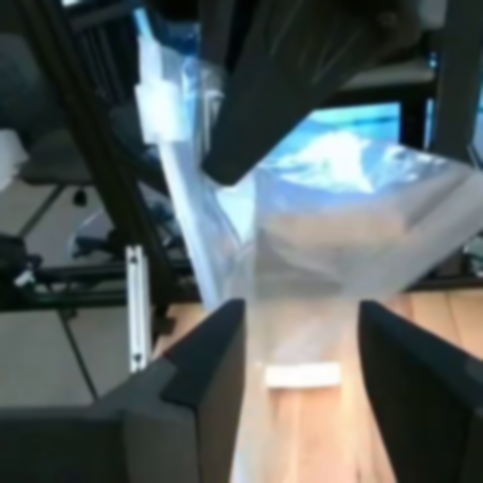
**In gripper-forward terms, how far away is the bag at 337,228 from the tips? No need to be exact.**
5 centimeters or so.

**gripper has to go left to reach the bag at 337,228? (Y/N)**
N

